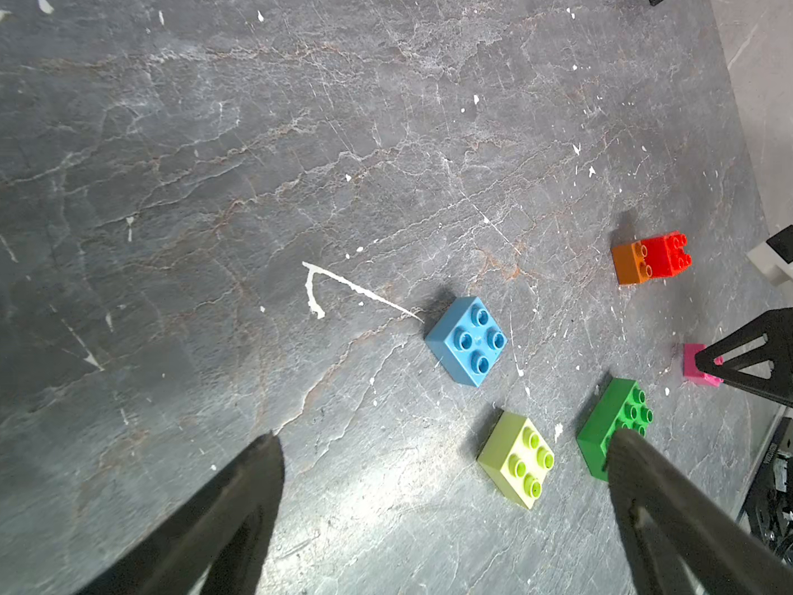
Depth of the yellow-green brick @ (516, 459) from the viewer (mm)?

Approximately 200mm

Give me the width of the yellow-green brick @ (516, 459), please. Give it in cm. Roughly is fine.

Approximately 4cm

